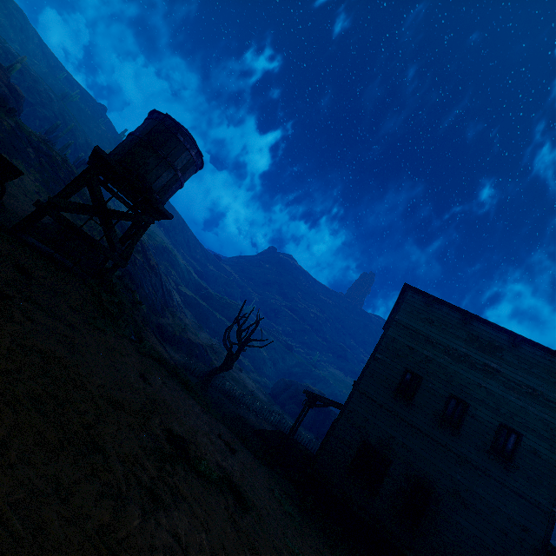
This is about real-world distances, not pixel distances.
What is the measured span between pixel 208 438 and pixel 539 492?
42.2ft

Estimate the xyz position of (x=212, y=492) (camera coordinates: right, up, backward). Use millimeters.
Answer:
(-1087, -3548, -4605)

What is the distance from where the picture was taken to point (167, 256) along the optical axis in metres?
56.0

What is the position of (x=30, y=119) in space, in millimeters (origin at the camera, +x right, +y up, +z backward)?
(-35562, 22812, -40000)

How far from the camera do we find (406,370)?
13.2 m

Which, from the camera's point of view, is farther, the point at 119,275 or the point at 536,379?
the point at 119,275

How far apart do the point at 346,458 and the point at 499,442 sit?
1011 centimetres

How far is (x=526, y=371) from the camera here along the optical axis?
486 inches

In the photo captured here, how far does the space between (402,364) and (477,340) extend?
368cm

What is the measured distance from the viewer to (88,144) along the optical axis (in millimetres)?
49906

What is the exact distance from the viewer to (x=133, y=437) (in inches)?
151

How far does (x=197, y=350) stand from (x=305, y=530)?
2239 centimetres

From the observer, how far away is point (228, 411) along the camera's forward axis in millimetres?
17500

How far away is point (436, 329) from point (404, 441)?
17.8 feet

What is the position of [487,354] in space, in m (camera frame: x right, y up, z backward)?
(9.75, -3.53, -12.91)

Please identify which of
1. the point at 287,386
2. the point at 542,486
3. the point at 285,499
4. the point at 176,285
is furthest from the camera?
the point at 176,285

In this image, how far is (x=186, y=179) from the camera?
11195 millimetres

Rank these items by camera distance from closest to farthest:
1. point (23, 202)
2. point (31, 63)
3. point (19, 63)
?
point (23, 202) < point (19, 63) < point (31, 63)

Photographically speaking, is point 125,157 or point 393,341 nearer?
point 125,157

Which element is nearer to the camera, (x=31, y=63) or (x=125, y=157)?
(x=125, y=157)

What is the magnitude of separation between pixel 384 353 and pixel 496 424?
16.6 ft

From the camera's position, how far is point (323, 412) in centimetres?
3872

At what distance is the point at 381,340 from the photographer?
14.1m
